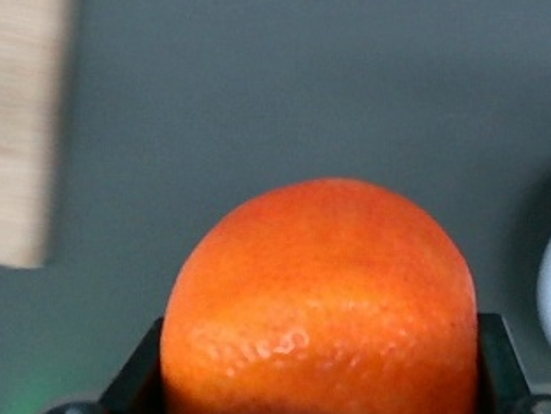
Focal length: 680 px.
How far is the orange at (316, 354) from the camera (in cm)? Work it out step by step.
Actual size ~ 6.0 cm
Endpoints: (161, 354), (476, 354)
Size in pixels = 476 - 161 = 315 px
Depth = focal length * actual size / size in pixels = 680 * 6.0 / 315 = 13.0 cm
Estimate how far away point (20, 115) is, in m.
0.431
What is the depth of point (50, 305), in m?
0.498
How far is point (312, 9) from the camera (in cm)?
41.9
